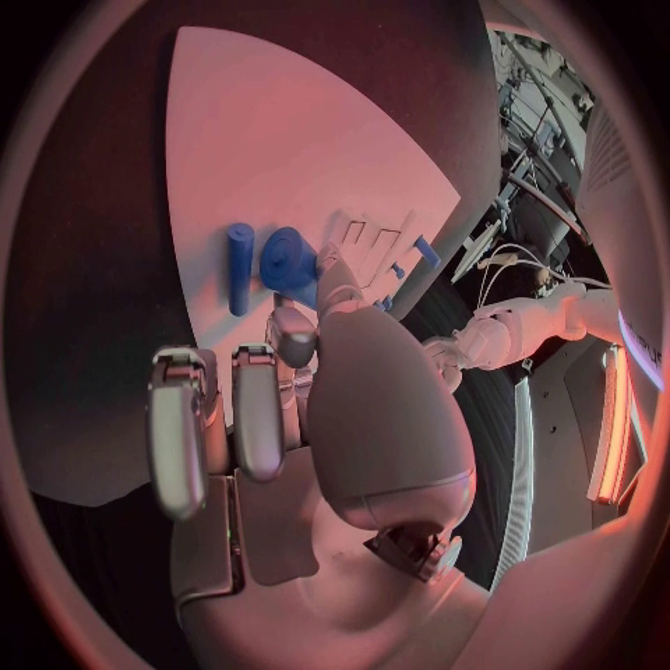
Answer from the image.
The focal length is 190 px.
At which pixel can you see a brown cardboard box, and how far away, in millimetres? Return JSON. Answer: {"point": null, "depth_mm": null}
Now find how far the point at (x=352, y=193) is from the point at (x=384, y=144). (in millimetres) Return JSON. Answer: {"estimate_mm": 38}
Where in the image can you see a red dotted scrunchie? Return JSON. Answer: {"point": null}
Do you have the blue peg in sight? Return JSON. Answer: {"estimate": true}
